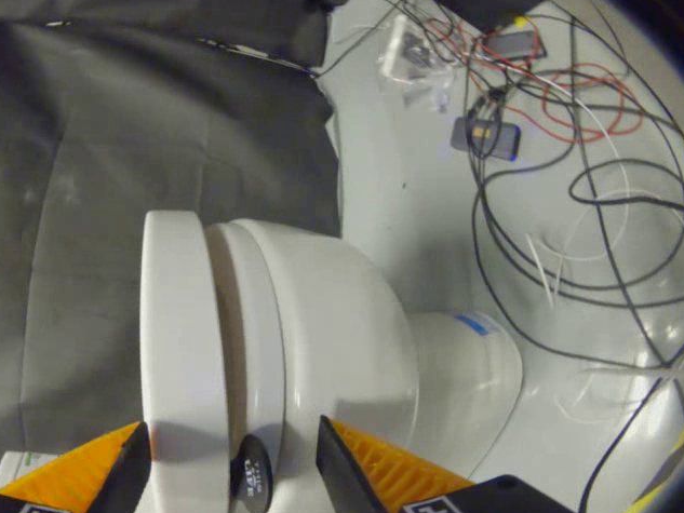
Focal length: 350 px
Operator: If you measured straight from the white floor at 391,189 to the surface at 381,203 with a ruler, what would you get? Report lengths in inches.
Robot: I'd say 1.5in.
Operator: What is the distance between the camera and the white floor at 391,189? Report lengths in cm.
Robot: Roughly 67.7cm from the viewpoint.
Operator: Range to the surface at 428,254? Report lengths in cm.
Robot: 57.6cm, roughly.
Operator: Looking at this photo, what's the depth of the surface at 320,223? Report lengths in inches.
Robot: Maybe 32.4in.
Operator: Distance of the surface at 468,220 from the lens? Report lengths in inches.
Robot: Close to 20.2in.
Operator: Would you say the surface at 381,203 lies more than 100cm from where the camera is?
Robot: No.
